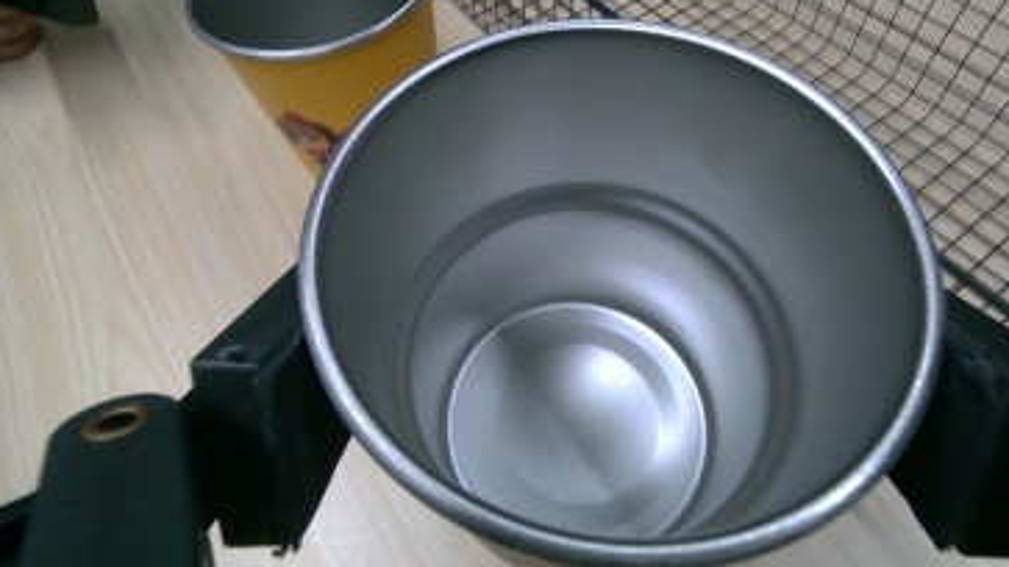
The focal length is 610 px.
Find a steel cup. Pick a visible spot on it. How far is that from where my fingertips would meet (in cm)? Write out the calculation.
Where the fingertips would meet: pixel (583, 268), depth ≈ 11.2 cm
Steel cup: pixel (615, 304), depth ≈ 12.5 cm
Forward = object depth - fingertip depth = 12.5 - 11.2 = 1.3 cm
Right of the fingertips ≈ 0.8 cm
Down from the fingertips ≈ 0.8 cm
Total distance = sqrt(forward^2 + right^2 + down^2) = sqrt(1.3^2 + 0.8^2 + 0.8^2) = 1.7 cm
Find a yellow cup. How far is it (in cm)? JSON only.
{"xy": [312, 26], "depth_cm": 25.8}
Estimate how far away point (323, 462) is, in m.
0.077
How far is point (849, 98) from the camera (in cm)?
31.5
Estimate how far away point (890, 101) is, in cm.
31.4
